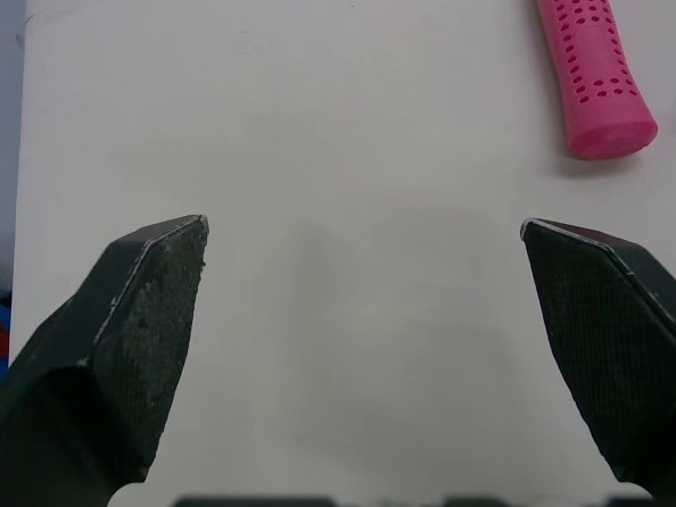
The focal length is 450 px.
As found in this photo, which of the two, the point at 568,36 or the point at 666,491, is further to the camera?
the point at 568,36

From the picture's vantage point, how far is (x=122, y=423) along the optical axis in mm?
60

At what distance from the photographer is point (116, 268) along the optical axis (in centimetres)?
6.6

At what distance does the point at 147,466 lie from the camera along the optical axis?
0.07 m

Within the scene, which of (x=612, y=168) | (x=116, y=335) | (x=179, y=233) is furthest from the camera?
(x=612, y=168)

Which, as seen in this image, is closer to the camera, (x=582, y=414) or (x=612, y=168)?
(x=582, y=414)

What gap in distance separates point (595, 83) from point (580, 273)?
10.3 cm

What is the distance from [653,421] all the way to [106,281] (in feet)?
0.26

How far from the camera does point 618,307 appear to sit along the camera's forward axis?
0.07m

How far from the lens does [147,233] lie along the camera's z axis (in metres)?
0.08

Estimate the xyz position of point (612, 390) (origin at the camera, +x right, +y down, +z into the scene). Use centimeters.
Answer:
(4.3, 2.1, 6.7)

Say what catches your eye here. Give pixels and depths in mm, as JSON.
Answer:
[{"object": "pink handle", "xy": [594, 75], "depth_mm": 147}]

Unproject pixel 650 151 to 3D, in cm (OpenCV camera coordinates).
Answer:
(10.2, -3.3, 14.2)

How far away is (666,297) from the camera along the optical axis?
0.06 m

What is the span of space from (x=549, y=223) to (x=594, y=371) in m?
0.03

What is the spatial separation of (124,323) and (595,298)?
7.2cm

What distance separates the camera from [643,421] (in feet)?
0.20

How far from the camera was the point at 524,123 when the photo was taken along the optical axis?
0.525 ft
